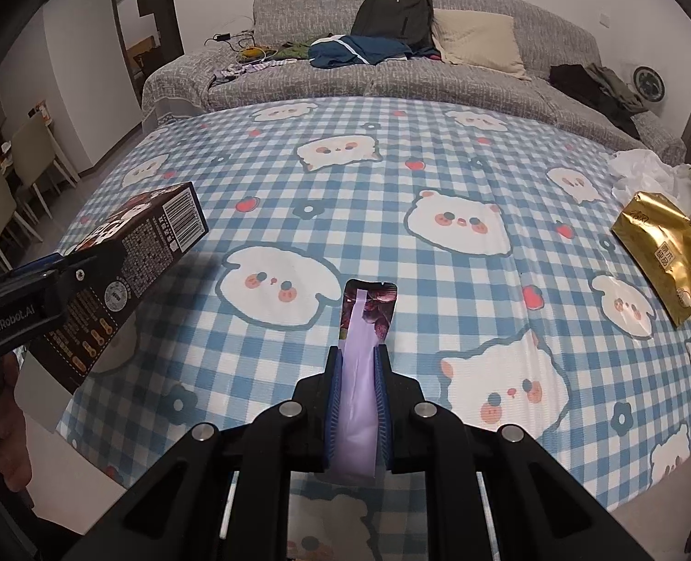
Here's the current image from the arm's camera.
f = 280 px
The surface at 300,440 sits 6cm from the camera.
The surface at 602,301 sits 18cm from the camera.
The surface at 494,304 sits 19cm from the camera.
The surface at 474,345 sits 17cm from the camera.
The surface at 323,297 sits 20cm from the camera.
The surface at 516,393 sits 15cm from the camera.
